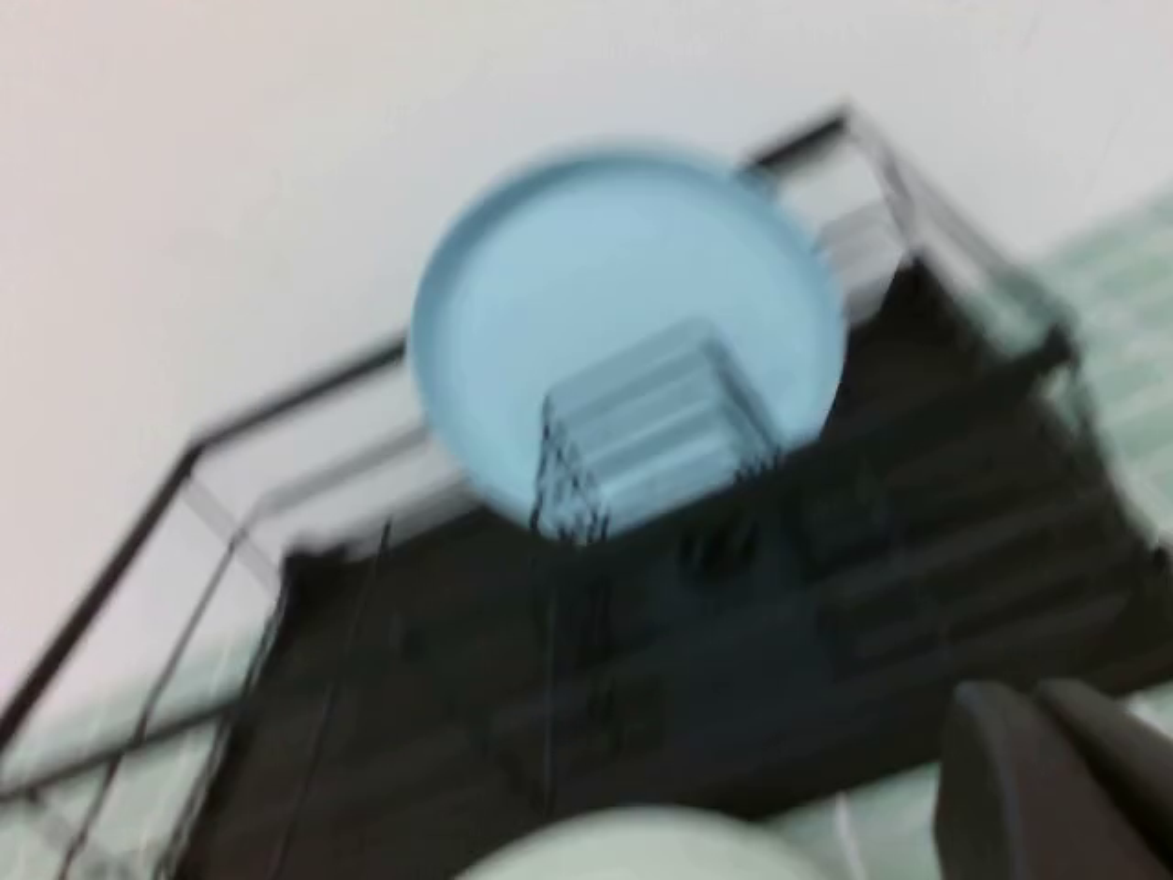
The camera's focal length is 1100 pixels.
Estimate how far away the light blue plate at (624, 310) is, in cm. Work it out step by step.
Physical span: about 19.0 cm
Edges: (431, 425), (808, 237)
Span in the image = sqrt((808 - 431)^2 + (425 - 237)^2) = 421 px
Distance = focal length * physical span / span in the image = 1100 * 19.0 / 421 = 49.6 cm
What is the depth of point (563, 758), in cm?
44.5
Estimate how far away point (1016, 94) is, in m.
0.55
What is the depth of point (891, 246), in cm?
59.8
